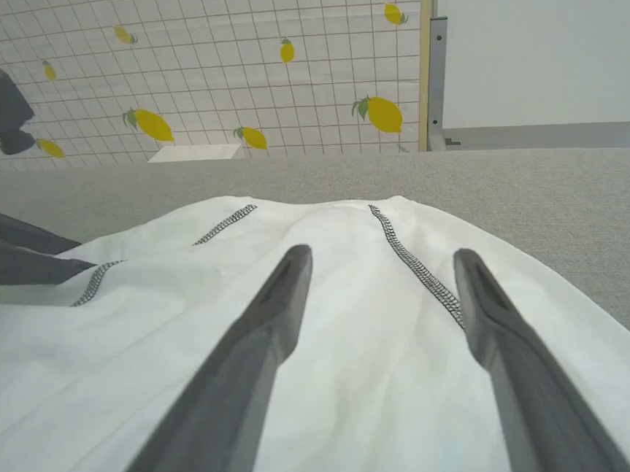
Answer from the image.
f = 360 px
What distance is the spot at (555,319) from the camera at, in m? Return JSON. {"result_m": 0.17}
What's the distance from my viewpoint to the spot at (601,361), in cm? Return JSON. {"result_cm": 15}
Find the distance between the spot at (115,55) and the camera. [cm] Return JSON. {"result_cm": 88}
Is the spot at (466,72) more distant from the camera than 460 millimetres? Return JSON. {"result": true}
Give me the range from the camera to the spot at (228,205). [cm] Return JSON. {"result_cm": 31}
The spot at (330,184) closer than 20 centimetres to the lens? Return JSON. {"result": false}
